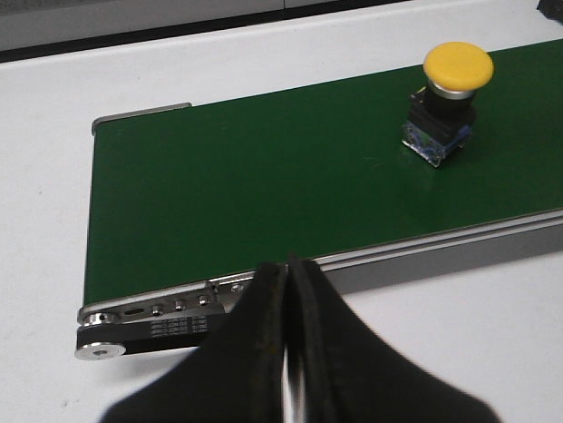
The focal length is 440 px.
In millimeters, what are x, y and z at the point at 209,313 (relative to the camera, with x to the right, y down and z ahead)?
(-46, 66, 293)

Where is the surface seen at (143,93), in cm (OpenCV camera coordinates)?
(-14.4, -12.3, 46.3)

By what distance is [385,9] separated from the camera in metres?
0.508

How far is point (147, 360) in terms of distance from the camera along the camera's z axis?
32.3 cm

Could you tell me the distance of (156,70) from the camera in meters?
0.481

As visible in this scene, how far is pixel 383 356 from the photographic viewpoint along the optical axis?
74 mm

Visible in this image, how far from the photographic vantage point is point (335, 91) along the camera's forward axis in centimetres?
35.2

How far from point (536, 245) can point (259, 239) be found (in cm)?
21.9

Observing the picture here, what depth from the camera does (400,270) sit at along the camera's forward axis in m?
0.345

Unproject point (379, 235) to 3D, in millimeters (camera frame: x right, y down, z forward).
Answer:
(62, 15, 284)

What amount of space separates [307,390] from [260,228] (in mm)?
217

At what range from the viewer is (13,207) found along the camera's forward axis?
1.301ft

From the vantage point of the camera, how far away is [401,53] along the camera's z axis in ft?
1.538

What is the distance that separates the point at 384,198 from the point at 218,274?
12.0 cm

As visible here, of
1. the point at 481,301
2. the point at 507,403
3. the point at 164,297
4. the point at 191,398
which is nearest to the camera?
the point at 191,398

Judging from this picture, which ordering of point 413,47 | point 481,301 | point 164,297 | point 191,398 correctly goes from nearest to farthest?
point 191,398 < point 164,297 < point 481,301 < point 413,47

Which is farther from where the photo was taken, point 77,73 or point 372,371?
point 77,73

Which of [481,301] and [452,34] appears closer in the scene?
[481,301]

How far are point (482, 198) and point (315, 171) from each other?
11.2 cm

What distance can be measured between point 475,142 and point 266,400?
0.299 meters

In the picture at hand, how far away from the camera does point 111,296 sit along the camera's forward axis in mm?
274

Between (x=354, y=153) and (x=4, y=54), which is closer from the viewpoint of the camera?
(x=354, y=153)

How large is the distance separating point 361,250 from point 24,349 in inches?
9.97
